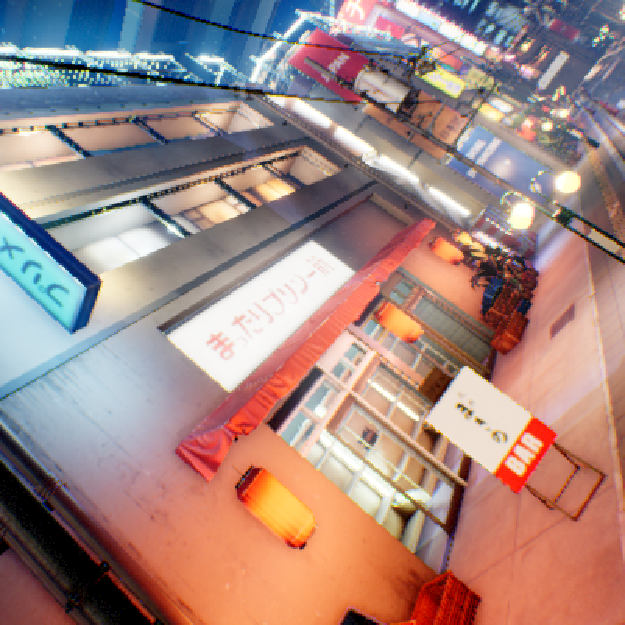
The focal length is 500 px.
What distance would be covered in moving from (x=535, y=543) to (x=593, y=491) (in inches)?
34.6

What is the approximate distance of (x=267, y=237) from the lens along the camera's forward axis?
451 inches

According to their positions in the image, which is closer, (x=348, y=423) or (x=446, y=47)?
(x=348, y=423)

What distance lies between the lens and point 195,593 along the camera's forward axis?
5.52 metres

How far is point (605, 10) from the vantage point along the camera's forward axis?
68.1 m

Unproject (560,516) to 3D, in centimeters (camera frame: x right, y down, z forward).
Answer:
(262, 214, 598)

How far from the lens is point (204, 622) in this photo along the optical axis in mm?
5389

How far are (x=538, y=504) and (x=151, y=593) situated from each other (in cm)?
450

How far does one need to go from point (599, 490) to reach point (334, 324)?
4137 mm

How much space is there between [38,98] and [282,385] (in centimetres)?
968

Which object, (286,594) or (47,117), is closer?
(286,594)

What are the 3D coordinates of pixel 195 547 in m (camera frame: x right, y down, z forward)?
(-1.35, 2.58, 5.83)

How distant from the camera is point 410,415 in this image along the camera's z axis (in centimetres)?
1243

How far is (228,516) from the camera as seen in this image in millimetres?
6289

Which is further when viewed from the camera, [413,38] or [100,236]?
[413,38]

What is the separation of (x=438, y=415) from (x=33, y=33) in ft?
87.6

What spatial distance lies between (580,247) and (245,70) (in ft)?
111

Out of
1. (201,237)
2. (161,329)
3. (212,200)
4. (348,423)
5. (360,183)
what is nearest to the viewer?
(161,329)

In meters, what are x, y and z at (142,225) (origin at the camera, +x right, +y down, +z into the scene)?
(-4.03, -2.09, 11.22)

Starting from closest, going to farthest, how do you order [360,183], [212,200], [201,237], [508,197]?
[201,237] → [212,200] → [360,183] → [508,197]

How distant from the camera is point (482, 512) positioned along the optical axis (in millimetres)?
7770

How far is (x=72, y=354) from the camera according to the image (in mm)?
6680

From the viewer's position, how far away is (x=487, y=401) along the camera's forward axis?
20.0 ft
